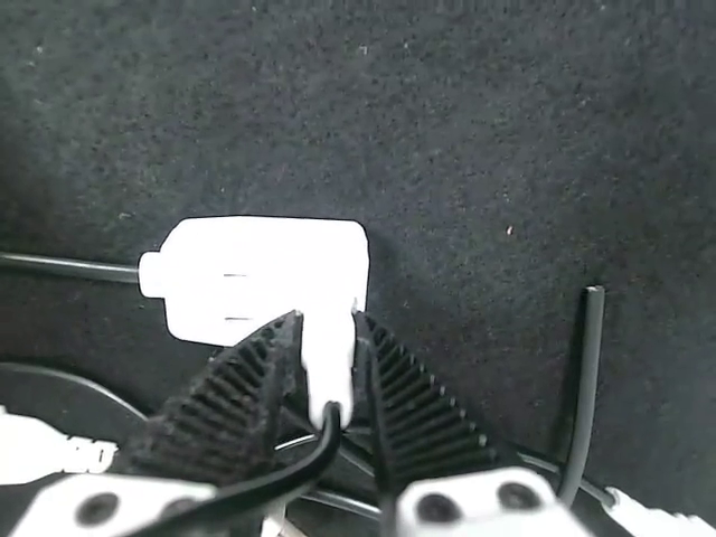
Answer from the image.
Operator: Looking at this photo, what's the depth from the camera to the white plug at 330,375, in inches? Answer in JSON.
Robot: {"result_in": 4.5}
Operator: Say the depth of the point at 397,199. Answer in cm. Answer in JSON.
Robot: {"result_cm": 12.5}
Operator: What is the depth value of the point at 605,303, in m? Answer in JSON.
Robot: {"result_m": 0.137}
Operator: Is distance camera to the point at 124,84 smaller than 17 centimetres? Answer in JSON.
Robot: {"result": true}
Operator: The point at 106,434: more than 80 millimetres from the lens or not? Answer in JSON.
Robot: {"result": true}
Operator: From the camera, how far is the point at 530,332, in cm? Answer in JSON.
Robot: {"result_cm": 14.0}
